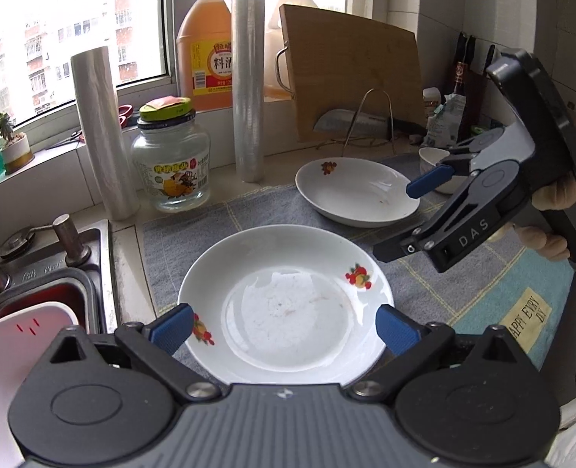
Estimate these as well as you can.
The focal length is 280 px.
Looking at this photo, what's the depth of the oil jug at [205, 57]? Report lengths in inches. 15.0 in
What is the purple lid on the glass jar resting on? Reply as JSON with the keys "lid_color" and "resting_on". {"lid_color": "green", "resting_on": "the top of the glass jar"}
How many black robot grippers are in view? Two
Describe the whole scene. This is a kitchen counter beside a window, with white floral dishes set out on a cloth and a sink at the left. A glass jar, a large jug and a wooden board stand toward the back. Black gripper jaws with blue pads are at the bottom, and another black gripper reaches in from the right.
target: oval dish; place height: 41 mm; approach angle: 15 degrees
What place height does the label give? 41 mm
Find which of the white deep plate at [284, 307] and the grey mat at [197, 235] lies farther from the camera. the grey mat
